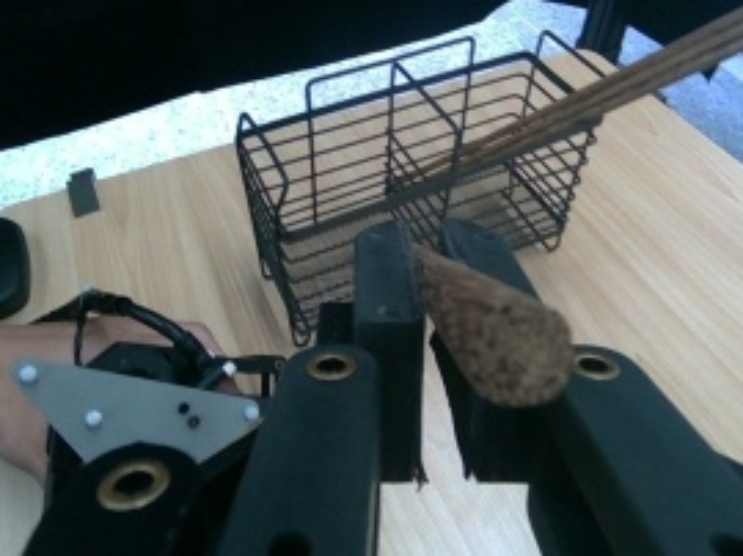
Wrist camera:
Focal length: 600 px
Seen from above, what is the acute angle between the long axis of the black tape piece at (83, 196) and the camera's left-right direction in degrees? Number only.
64
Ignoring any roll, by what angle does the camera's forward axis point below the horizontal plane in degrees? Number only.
52
